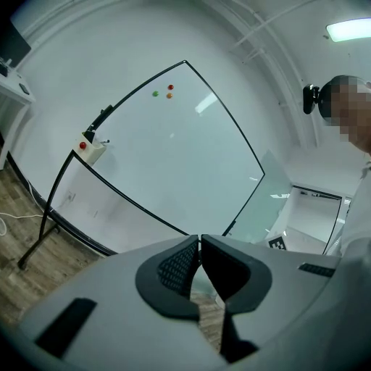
Which is nearest the camera out of the surface at (252, 116) and the whiteboard @ (183, 153)? Answer: whiteboard @ (183, 153)
camera to the surface at (291, 208) distance pls
Measure in centimetres. A rough figure will do. Leave out the unit. Answer: 213
Could you estimate how far the surface at (114, 247) is from the camera in centimetres? A rough figure will do. Leave out the unit. Answer: 96
What depth does the camera see the surface at (197, 169) at in centimetres? A rough figure will do. Leave out the unit. Answer: 69
How far would I have to move to get from the surface at (114, 247) to the whiteboard @ (183, 153) in a straight line in centimetres? A rough figure will do. Leave out the unit. Answer: 116
Say how far the surface at (133, 166) is from the surface at (197, 169). Measure in centimetres. A rough figure will do. Leave out the unit. Answer: 38
depth from camera for the surface at (254, 176)
Measure in centimetres. A rough figure will do. Leave out the unit. Answer: 87
Find the real distance, not the image one, between the surface at (291, 208) and the surface at (254, 176). Measure in centimetres. A rough figure will do. Leave out the unit. Answer: 263
